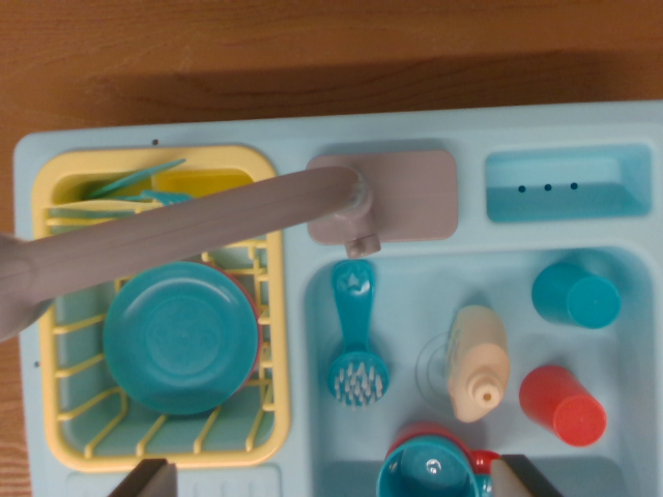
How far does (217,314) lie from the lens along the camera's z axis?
409 mm

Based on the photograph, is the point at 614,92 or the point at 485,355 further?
the point at 614,92

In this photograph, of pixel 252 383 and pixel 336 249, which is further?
pixel 252 383

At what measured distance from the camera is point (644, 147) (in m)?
0.36

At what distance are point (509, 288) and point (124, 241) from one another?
0.968ft

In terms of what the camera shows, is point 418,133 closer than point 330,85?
Yes

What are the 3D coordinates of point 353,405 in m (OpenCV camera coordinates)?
(0.011, 0.097, 0.410)

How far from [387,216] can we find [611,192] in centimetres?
15.4

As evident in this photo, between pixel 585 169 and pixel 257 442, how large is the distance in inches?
10.23

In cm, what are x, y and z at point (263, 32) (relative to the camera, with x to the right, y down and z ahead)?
(-5.2, -16.0, 45.7)

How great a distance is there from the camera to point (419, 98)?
45.4 centimetres

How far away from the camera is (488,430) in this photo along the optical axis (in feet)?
1.40

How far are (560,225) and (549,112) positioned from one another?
0.06 metres

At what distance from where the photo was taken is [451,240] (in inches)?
14.15

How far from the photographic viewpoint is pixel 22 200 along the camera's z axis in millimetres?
384

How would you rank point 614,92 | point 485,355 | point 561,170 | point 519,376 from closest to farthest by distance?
point 485,355, point 561,170, point 519,376, point 614,92

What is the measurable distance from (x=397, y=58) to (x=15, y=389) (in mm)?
366

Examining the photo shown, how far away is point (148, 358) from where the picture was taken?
41.2cm

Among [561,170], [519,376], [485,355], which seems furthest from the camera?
[519,376]

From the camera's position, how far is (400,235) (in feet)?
1.14

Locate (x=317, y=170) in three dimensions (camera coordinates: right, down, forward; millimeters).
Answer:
(-6, -30, 219)

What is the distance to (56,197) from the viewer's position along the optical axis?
1.227ft

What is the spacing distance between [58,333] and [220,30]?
23.9cm
